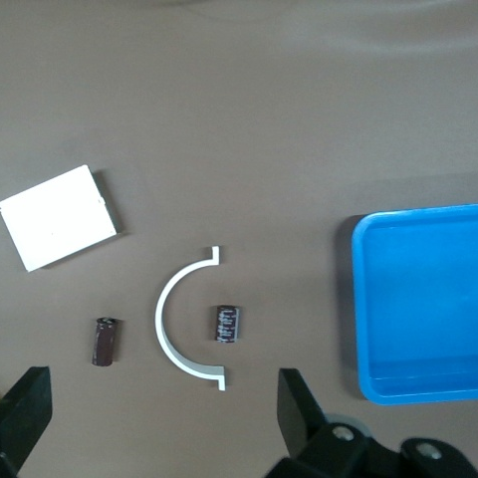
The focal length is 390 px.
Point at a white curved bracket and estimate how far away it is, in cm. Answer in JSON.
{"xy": [210, 372], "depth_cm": 53.4}
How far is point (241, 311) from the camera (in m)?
0.547
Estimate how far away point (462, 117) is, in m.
0.525
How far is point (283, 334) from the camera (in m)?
0.549
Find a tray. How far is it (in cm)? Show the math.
Pixel: (427, 264)
Edges: (426, 208), (436, 400)
Apparent span = √((436 - 426)² + (400 - 208)²) = 192 px
Physical span ≈ 26.1 cm
Depth = focal length · physical span / apparent span = 390 · 26.1 / 192 = 53.0 cm
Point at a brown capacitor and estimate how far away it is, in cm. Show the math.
Pixel: (107, 324)
Edges: (101, 366), (107, 317)
Apparent span = √((107 - 101)² + (366 - 317)²) = 49 px
Physical span ≈ 6.7 cm
Depth = focal length · physical span / apparent span = 390 · 6.7 / 49 = 53.3 cm
